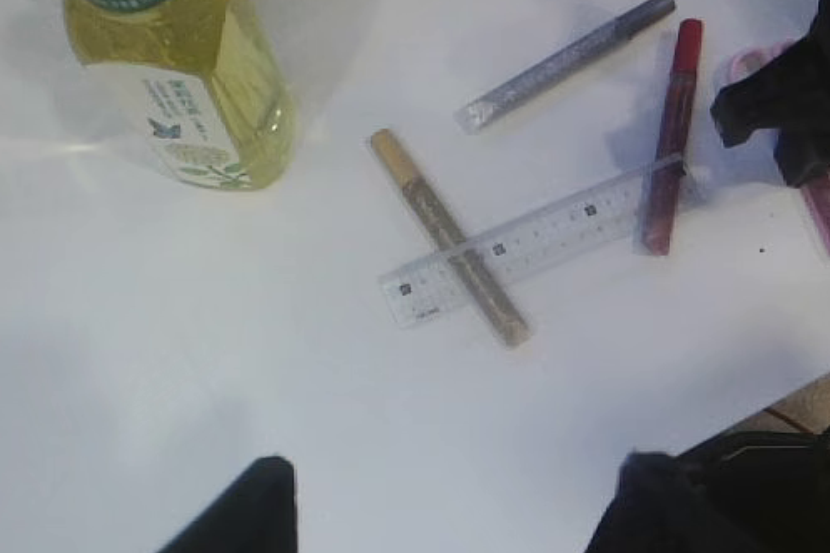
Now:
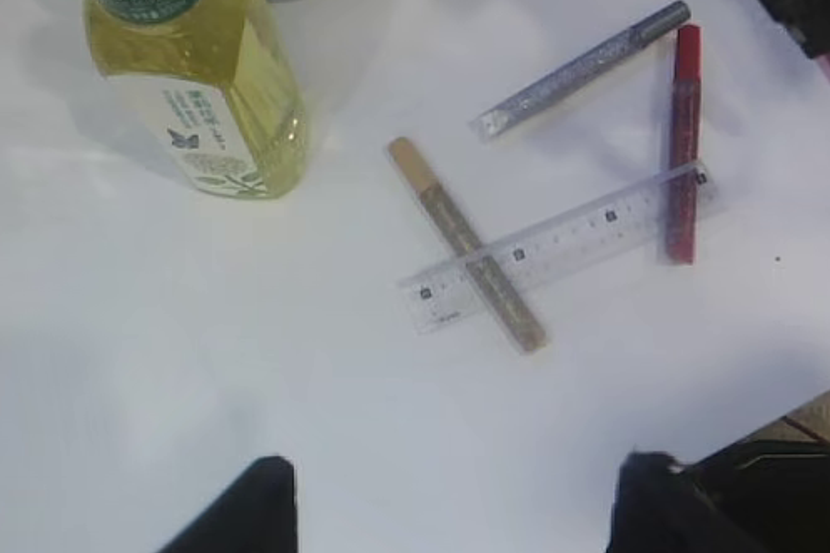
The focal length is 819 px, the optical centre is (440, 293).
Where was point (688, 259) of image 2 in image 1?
[665, 253]
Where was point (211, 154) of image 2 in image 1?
[193, 145]
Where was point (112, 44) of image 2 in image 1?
[91, 32]
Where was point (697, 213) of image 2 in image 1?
[677, 206]
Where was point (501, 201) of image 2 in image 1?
[487, 193]
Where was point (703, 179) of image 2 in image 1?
[683, 173]
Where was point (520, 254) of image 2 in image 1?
[500, 249]
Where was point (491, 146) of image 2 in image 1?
[477, 137]
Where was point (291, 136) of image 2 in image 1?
[274, 126]
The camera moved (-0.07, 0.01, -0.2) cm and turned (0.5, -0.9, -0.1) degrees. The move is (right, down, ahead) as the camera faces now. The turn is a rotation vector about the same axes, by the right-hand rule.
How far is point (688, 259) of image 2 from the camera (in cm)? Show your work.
Match in image 1: (665, 253)
Lens distortion: small
Corrected for the turn = (665, 253) rotated by (-0.5, 0.9, 0.1) degrees = (679, 260)
Shift in x = 679 - 688 = -9 px, too small to triangulate
Depth by eye ~ 40.8 cm
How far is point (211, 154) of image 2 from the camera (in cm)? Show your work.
Match in image 1: (193, 145)
Lens distortion: small
Corrected for the turn = (193, 145) rotated by (-0.5, 0.9, 0.1) degrees = (208, 153)
Shift in x = 208 - 211 = -3 px, too small to triangulate
Depth by eye ~ 36.6 cm
